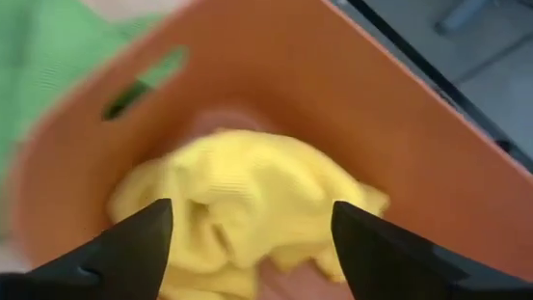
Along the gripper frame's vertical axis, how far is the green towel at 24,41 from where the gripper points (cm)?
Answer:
5.5 centimetres up
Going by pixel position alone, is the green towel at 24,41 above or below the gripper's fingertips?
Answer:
Above
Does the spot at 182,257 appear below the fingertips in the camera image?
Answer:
Yes
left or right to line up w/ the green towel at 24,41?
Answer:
Left
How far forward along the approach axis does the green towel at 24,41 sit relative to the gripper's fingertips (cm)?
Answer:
11.9 centimetres
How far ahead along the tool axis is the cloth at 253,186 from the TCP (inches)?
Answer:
2.0 inches
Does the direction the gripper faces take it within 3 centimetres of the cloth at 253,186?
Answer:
Yes
